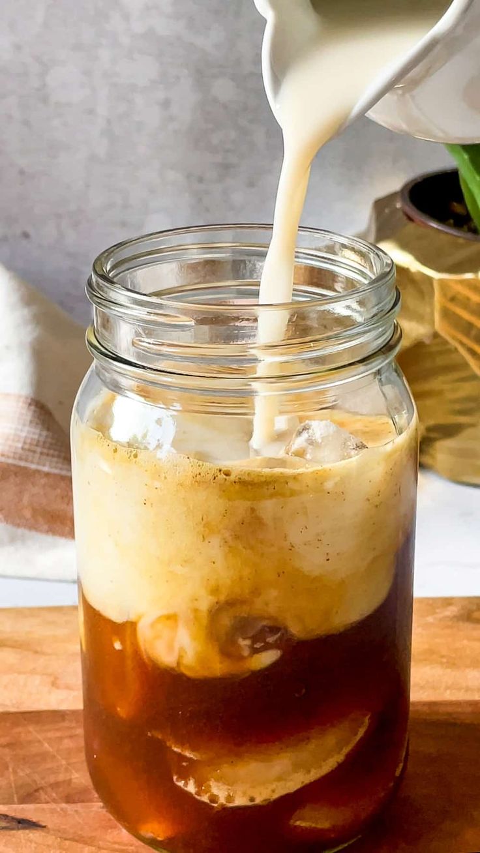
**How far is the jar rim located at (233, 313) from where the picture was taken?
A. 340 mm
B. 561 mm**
A

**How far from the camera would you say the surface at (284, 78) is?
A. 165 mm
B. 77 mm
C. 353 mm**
C

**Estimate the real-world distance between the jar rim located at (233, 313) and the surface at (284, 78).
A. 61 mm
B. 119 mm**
A

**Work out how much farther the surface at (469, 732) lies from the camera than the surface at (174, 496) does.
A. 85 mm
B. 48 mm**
A

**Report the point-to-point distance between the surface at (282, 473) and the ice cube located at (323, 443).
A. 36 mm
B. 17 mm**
B

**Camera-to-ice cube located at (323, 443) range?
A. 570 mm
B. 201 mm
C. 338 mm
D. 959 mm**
C

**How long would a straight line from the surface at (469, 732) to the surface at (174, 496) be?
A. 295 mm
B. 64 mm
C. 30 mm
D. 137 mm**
D

